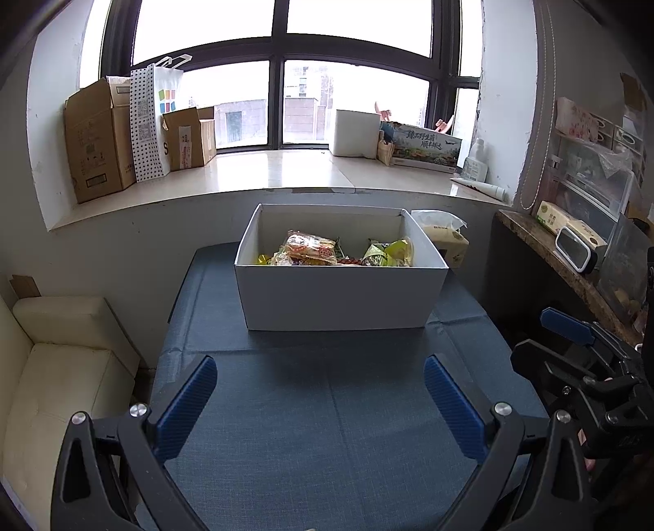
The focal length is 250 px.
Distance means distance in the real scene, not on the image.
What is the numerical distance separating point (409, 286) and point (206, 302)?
333 mm

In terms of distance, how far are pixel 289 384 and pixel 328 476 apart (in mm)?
129

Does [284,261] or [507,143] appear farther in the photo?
[507,143]

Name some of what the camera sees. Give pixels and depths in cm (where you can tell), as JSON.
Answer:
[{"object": "dotted paper bag", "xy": [151, 122], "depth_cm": 51.3}, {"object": "white box", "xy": [339, 298], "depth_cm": 33.5}, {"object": "cream sofa", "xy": [61, 367]}, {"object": "tissue pack", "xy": [445, 237], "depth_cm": 48.4}, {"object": "stone shelf", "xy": [557, 263]}, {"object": "blue-clothed table", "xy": [327, 408], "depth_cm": 28.0}]

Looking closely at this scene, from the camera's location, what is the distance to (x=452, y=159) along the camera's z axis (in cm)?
80.2

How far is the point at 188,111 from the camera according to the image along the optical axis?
1.835 ft

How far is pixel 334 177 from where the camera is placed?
0.593 metres

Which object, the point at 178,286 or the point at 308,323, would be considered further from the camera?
the point at 178,286

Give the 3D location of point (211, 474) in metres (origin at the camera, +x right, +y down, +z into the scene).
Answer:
(-0.123, 0.212, 0.197)

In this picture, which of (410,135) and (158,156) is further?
(410,135)

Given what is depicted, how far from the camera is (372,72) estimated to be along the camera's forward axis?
2.547ft

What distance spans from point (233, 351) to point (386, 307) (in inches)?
9.02

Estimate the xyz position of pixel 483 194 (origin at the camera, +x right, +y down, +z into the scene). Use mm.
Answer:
(534, -296, 674)

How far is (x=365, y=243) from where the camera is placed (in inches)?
20.11

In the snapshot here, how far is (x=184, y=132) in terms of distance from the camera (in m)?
0.611

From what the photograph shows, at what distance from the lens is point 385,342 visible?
14.37 inches

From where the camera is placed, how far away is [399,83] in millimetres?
817

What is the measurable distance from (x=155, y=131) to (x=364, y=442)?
0.904 metres
